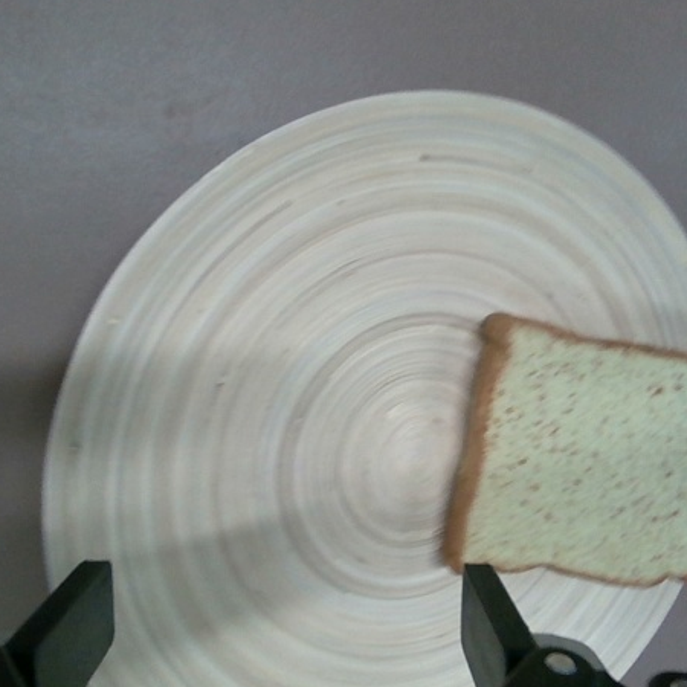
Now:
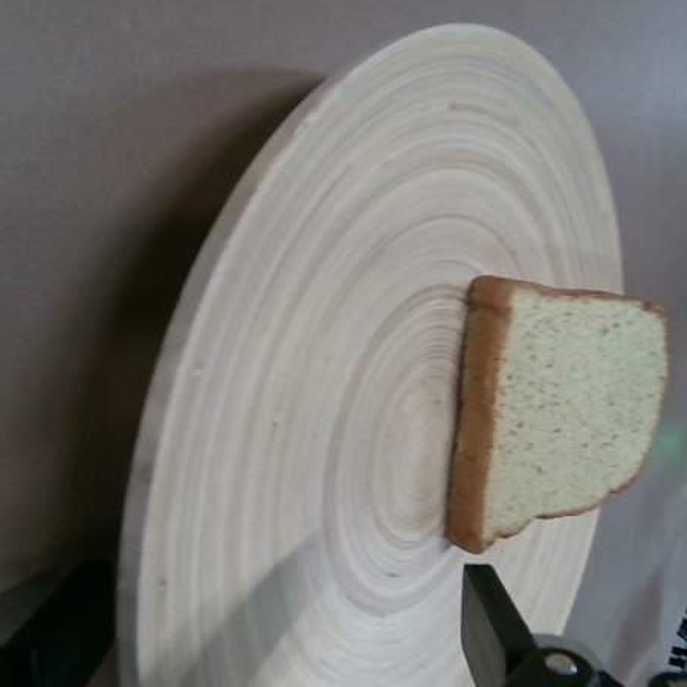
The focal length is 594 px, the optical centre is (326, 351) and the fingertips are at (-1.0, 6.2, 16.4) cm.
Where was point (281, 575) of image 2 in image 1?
[222, 510]
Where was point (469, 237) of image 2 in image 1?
[479, 273]
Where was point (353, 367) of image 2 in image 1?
[320, 363]
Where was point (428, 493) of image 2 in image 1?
[418, 503]
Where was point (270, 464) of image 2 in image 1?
[214, 413]
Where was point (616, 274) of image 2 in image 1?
out of view
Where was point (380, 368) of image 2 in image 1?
[357, 372]
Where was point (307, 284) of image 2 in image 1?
[253, 286]
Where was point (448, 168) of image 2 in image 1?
[434, 210]
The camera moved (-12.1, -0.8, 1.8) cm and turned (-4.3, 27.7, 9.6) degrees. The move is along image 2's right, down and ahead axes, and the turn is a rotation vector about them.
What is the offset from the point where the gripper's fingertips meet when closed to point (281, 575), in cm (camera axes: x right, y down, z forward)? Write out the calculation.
In image 1: (222, 510)
Lens distortion: small
With the camera's turn undone = (222, 510) rotated by (4.3, -27.7, -9.6) degrees = (-90, 538)
Parallax in x = -90 - 281 = -371 px
Pixels from centre = -90 - 326 = -416 px
Depth = (focal length · move right - pixels from centre · move ahead) / parallax = (594 · (-12.1) - (-416) · 1.8) / (-371) = (-7187.4 - (-748.8)) / (-371) = -6438.6 / (-371) = 17.4 cm
Right of the camera = (x - centre x) · depth / focal length = (281 - 326) · 17.4 / 594 = -1.3 cm
Down from the camera = (y - centre y) · depth / focal length = (575 - 351) · 17.4 / 594 = 6.6 cm
From the fingertips = (right, down, depth) - fingertips = (-1.3, 6.6, 17.4) - (-1.0, 6.2, 16.4) = (-0.3, 0.4, 1.0) cm
Is that point where the fingertips would close? maybe
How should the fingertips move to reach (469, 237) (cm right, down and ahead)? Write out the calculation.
In image 1: (479, 273)
Lens distortion: small
With the camera's turn undone = (479, 273) rotated by (4.3, -27.7, -9.6) degrees = (168, 226)
Parallax in x = 168 - 469 = -301 px
Pixels from centre = 168 - 326 = -158 px
Depth = (focal length · move right - pixels from centre · move ahead) / parallax = (594 · (-12.1) - (-158) · 1.8) / (-301) = (-7187.4 - (-284.4)) / (-301) = -6903 / (-301) = 22.9 cm
Right of the camera = (x - centre x) · depth / focal length = (469 - 326) · 22.9 / 594 = 5.5 cm
Down from the camera = (y - centre y) · depth / focal length = (237 - 351) · 22.9 / 594 = -4.4 cm
From the fingertips = (right, down, depth) - fingertips = (5.5, -4.4, 22.9) - (-1.0, 6.2, 16.4) = (6.5, -10.6, 6.5) cm
Is that point where the fingertips would close? no
